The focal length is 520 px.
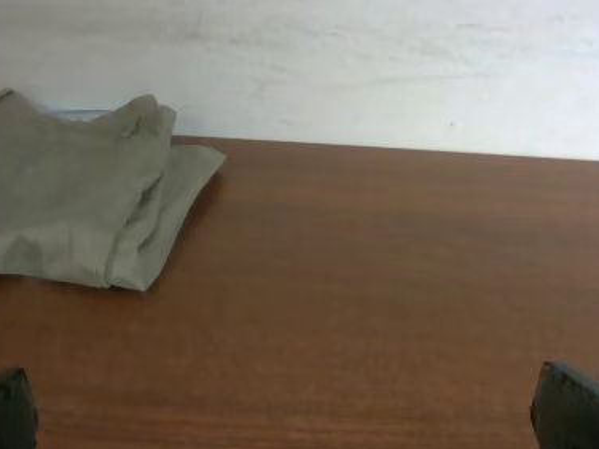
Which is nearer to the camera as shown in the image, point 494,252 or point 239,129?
point 494,252

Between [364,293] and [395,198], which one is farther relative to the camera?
[395,198]

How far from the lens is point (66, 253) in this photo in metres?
0.378

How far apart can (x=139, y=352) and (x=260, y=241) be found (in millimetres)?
151

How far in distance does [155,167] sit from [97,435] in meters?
0.273

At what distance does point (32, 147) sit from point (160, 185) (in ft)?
0.540

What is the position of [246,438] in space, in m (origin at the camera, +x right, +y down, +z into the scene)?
(-0.030, 0.118, 0.288)

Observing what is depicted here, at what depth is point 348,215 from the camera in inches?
19.37

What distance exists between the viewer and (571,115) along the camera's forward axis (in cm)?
60.5

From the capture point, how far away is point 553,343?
1.181 feet

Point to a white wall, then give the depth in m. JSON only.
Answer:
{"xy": [333, 18], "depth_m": 0.566}

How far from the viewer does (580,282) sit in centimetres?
41.9

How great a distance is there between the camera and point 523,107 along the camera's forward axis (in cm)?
60.4

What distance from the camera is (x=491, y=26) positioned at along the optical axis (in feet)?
1.837

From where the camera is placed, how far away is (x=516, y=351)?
35.3 cm

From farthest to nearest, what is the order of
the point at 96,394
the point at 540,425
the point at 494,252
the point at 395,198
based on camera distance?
1. the point at 395,198
2. the point at 494,252
3. the point at 96,394
4. the point at 540,425

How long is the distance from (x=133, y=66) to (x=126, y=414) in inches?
17.35

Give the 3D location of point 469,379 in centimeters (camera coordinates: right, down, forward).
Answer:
(10.7, 9.8, 33.0)
